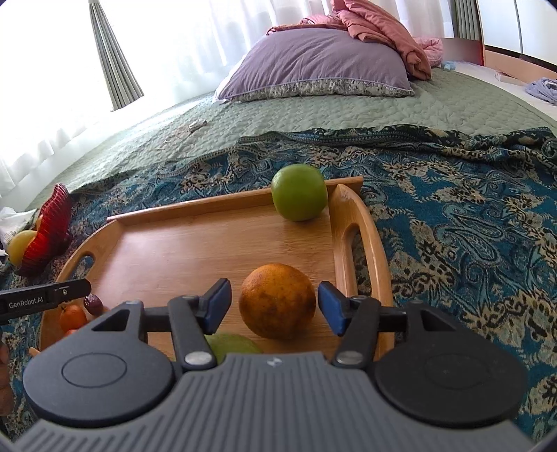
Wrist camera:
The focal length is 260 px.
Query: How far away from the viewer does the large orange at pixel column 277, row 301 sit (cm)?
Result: roughly 15.0 centimetres
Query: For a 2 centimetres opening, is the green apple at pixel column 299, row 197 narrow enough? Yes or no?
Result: no
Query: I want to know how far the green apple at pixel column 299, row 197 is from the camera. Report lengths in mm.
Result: roughly 239 millimetres
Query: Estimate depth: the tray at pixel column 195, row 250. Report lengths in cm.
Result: roughly 27.0 centimetres
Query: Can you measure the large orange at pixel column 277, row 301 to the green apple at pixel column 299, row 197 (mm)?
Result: roughly 115 millimetres
